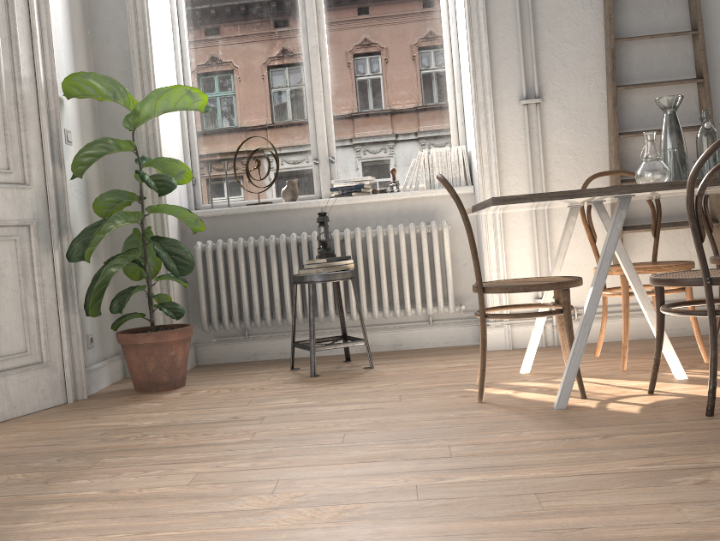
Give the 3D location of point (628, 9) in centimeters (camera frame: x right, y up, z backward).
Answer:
(147, 143, -420)

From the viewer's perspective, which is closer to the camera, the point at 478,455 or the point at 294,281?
the point at 478,455

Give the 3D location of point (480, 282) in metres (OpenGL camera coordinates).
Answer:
(0.47, -0.05, -3.01)

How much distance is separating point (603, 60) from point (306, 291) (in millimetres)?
2090

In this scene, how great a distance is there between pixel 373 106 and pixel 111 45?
1.61 m

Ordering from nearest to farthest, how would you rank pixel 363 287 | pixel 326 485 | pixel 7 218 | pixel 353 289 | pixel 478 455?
pixel 326 485 < pixel 478 455 < pixel 7 218 < pixel 353 289 < pixel 363 287

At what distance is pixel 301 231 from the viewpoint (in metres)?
4.60

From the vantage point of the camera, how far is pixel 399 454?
7.73 feet

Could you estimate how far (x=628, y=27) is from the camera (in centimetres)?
420

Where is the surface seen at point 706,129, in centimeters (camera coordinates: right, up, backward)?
(140, 57, -311)

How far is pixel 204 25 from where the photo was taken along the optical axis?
4812 millimetres

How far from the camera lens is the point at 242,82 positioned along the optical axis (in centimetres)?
482

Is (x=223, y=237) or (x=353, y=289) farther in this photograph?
(x=223, y=237)

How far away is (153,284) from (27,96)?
109cm

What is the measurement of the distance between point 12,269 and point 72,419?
77 centimetres

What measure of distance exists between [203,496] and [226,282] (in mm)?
2500

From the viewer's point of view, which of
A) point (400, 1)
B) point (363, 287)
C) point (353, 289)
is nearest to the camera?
point (353, 289)

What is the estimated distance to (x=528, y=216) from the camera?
4.27 metres

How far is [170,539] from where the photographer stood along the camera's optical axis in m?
1.79

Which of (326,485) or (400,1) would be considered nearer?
(326,485)

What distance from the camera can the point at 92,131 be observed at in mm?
4266

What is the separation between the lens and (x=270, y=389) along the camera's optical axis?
11.9 feet

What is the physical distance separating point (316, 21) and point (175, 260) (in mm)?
1883
